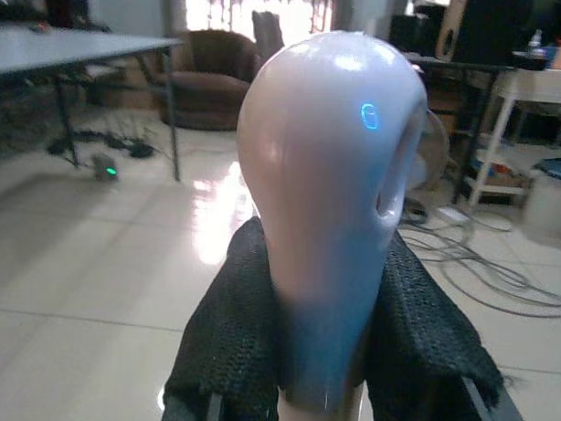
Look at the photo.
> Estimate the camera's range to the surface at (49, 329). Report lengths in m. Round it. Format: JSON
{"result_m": 0.93}
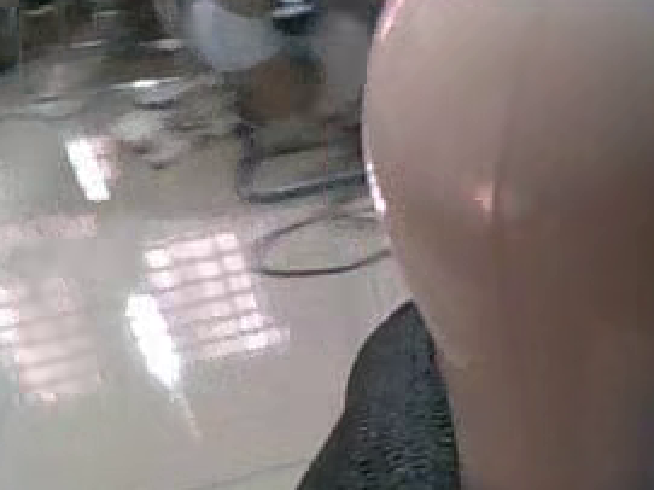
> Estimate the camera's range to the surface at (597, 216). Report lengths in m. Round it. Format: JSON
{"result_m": 0.07}
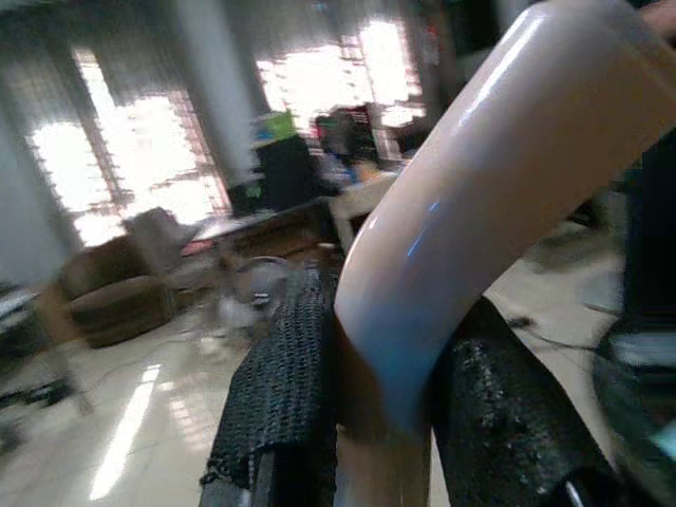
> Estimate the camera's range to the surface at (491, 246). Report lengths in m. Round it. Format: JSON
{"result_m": 0.06}
